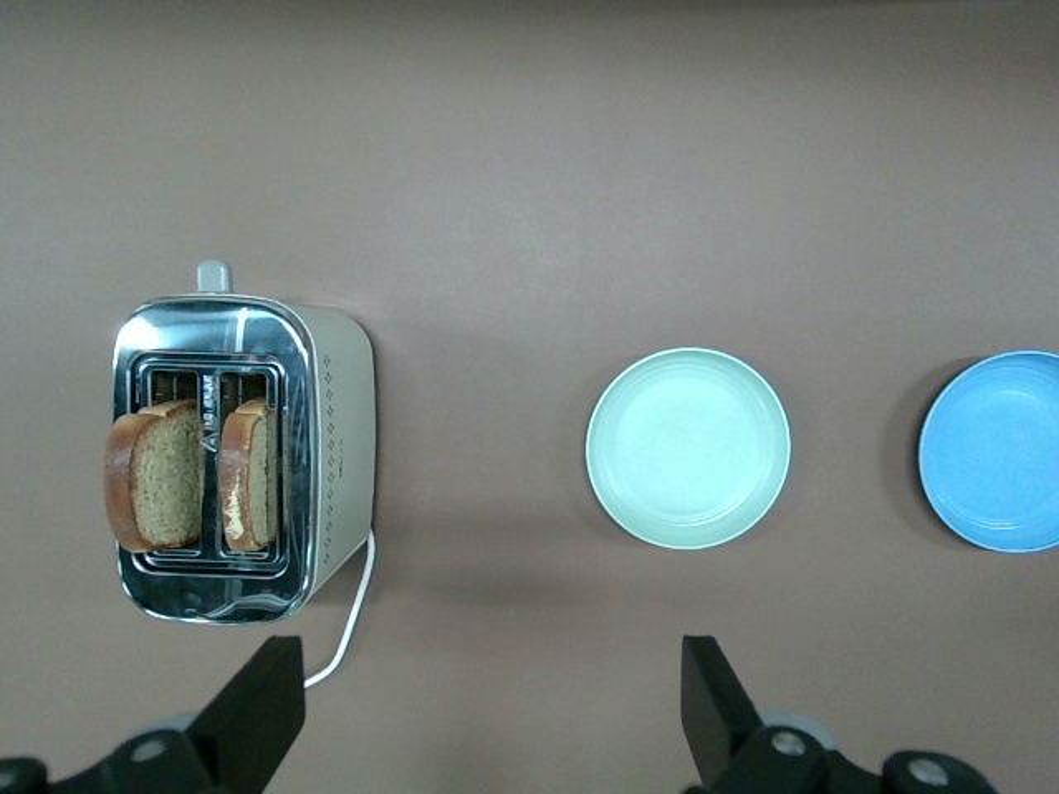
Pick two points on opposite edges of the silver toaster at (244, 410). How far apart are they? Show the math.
Physical size ≈ 24.6 cm
Opposite edges: (244, 295), (244, 622)
Size in the image = 622 - 295 = 327 px
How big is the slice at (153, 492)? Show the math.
Physical size ≈ 10.2 cm
Opposite edges: (153, 406), (153, 550)
Size in the image = 550 - 406 = 144 px
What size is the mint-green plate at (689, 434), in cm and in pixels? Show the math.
Physical size ≈ 20.0 cm
Opposite edges: (586, 448), (790, 448)
Size in the image = 790 - 586 = 204 px
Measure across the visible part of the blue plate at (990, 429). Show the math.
Physical size ≈ 18.7 cm
Opposite edges: (988, 359), (988, 548)
Size in the image = 548 - 359 = 189 px
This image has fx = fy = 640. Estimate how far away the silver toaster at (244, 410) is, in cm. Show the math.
Depth = focal length · physical size / size in the image = 640 · 24.6 / 327 = 48.1 cm
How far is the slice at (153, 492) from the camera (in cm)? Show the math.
Depth = focal length · physical size / size in the image = 640 · 10.2 / 144 = 45.3 cm
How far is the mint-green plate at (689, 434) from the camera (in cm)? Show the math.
Depth = focal length · physical size / size in the image = 640 · 20.0 / 204 = 62.7 cm
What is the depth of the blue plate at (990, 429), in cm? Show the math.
Depth = focal length · physical size / size in the image = 640 · 18.7 / 189 = 63.3 cm
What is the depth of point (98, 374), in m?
0.654
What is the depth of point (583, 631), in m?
0.665
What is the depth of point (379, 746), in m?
0.682
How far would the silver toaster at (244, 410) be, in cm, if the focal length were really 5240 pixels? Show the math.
Depth = focal length · physical size / size in the image = 5240 · 24.6 / 327 = 394.2 cm
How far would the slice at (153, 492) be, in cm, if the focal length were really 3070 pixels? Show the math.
Depth = focal length · physical size / size in the image = 3070 · 10.2 / 144 = 217.5 cm
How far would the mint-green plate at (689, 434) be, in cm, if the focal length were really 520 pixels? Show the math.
Depth = focal length · physical size / size in the image = 520 · 20.0 / 204 = 51.0 cm
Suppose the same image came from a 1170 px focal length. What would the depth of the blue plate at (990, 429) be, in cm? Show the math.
Depth = focal length · physical size / size in the image = 1170 · 18.7 / 189 = 115.8 cm
